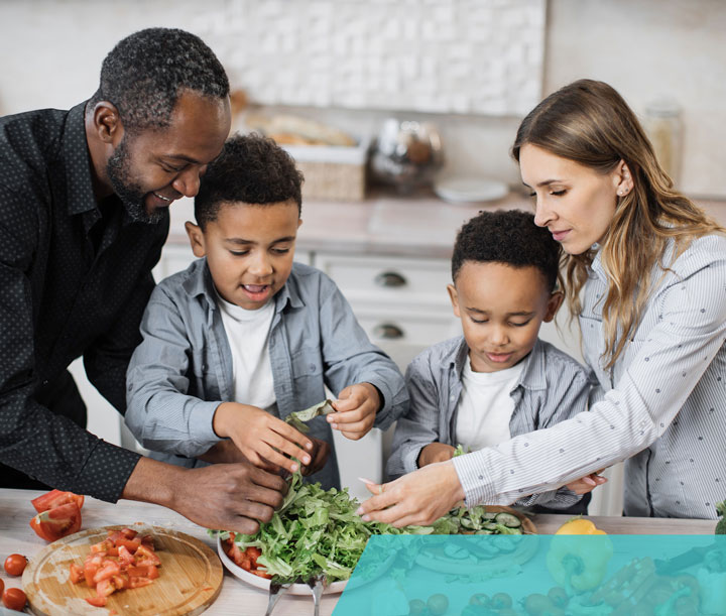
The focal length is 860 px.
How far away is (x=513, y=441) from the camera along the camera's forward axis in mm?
1353

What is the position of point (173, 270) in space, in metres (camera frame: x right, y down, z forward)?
(-0.64, -0.13, 2.88)

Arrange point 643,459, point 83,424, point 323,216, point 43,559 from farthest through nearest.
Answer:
point 323,216, point 83,424, point 643,459, point 43,559

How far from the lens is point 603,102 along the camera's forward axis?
1.47m

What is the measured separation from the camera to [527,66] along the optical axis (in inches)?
126

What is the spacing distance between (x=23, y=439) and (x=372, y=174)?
2225 mm

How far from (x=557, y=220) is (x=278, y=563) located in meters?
0.74

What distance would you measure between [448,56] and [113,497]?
236 centimetres

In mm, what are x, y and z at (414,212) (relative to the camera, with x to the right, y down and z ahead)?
(188, -347, 3098)

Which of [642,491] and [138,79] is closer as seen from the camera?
[138,79]

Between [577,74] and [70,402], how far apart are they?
2.27 metres

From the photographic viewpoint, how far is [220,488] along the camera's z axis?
133 centimetres

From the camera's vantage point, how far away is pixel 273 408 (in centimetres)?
170

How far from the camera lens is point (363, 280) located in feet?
9.47

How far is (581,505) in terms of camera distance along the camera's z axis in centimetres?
167

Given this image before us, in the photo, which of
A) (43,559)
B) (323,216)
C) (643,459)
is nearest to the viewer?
(43,559)

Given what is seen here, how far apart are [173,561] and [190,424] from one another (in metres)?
0.22

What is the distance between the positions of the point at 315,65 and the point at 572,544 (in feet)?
8.08

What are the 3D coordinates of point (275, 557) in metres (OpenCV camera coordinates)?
(-0.13, 0.38, 1.30)

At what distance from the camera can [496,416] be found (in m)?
1.69

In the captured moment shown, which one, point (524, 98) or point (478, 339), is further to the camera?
point (524, 98)

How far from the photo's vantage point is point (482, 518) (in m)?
1.42

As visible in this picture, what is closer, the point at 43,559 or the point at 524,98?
the point at 43,559
